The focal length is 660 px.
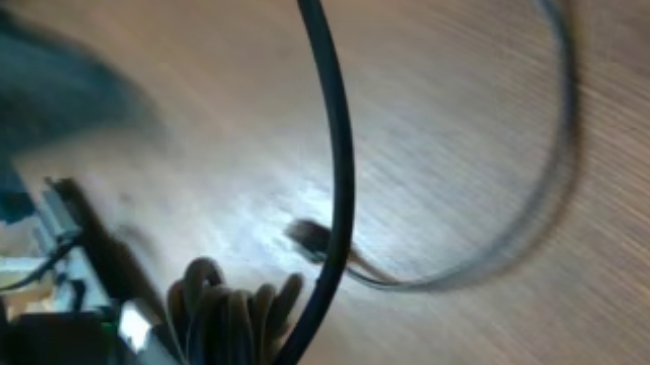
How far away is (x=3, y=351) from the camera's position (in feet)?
1.134

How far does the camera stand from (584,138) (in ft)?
0.795

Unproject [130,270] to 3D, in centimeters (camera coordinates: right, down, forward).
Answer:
(-14.5, 6.6, 47.3)

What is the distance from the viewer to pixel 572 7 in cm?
25.1

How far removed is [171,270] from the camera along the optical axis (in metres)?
0.431

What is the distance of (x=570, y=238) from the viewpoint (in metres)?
0.242

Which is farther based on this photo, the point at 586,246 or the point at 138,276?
the point at 138,276

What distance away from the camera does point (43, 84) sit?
0.365 ft

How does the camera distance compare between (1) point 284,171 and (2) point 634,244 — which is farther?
(1) point 284,171

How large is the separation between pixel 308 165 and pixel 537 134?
0.123 m

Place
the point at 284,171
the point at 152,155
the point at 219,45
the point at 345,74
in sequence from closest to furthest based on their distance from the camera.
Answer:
the point at 345,74 → the point at 284,171 → the point at 219,45 → the point at 152,155

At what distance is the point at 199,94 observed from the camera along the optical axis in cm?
42.4

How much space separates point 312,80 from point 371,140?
0.055 m

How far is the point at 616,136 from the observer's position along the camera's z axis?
23.5 centimetres

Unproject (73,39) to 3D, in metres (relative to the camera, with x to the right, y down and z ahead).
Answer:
(-0.229, -0.131, 0.582)

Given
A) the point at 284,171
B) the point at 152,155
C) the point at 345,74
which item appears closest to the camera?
the point at 345,74

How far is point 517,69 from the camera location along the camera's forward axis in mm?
263

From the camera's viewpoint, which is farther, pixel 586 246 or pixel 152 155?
pixel 152 155

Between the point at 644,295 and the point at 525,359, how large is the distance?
0.048 m

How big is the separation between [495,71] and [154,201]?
0.879ft

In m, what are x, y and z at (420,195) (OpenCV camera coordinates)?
(0.039, 0.006, 0.289)

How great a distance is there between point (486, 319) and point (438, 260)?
1.25 inches

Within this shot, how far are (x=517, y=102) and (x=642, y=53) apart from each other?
0.146ft
